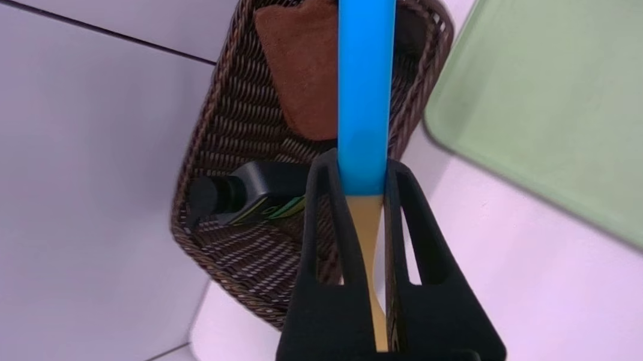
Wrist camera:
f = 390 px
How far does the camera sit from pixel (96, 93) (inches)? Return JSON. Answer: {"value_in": 11.9}
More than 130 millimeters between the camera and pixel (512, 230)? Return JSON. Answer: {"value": true}
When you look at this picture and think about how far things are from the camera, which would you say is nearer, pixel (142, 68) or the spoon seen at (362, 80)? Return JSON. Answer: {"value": "spoon seen at (362, 80)"}
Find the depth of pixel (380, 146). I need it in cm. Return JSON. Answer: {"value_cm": 11.3}
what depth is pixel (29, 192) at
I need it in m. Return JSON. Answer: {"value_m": 0.303}
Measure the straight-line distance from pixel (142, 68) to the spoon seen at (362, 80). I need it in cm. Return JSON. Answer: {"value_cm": 27.2}
